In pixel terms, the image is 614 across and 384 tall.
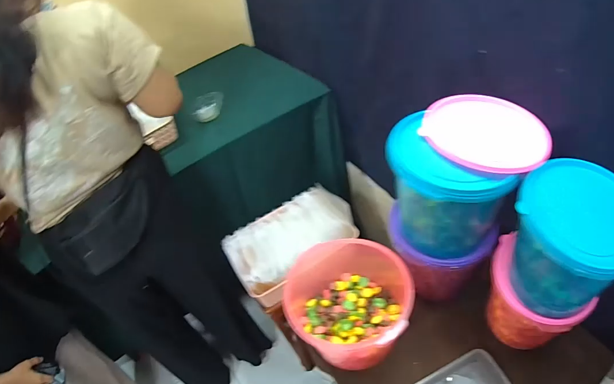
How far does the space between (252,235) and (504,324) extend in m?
0.656

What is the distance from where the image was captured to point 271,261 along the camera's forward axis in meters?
0.852

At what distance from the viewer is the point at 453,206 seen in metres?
0.498

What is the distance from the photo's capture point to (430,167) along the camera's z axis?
48.3 centimetres

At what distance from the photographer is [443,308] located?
0.658 metres

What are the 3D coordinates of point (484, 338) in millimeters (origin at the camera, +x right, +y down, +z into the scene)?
(354, 300, 609)

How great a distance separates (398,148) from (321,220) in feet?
1.376

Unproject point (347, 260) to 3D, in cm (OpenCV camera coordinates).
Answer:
(7.8, 13.4, 68.7)

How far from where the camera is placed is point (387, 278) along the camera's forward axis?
70.2cm

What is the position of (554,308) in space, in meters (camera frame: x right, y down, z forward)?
(0.364, 0.172, 0.412)

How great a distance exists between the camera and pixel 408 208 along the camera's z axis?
1.809ft

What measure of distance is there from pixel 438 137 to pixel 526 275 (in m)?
0.250

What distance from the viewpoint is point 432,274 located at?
2.102ft

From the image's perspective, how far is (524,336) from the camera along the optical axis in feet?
1.674

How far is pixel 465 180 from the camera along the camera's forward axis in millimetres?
455
